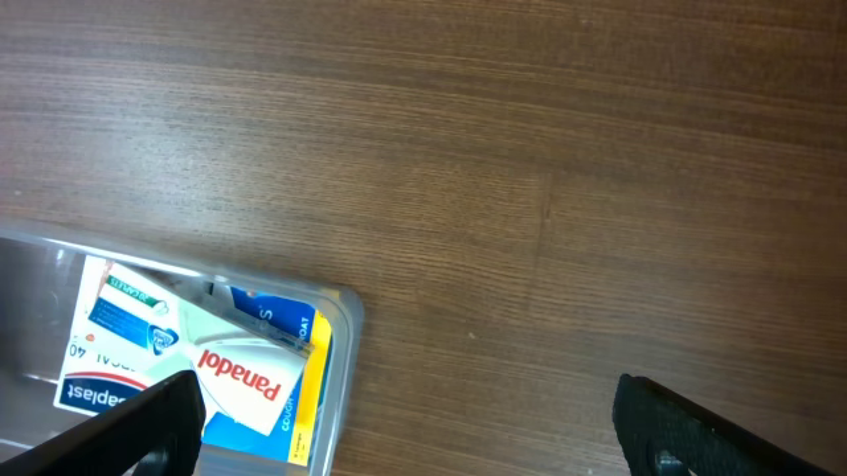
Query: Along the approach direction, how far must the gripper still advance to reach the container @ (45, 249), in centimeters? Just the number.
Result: 20.4
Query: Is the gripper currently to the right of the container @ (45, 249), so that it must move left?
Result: Yes
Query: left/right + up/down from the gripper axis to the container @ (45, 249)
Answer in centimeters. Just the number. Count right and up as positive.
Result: (-27.4, -6.6)
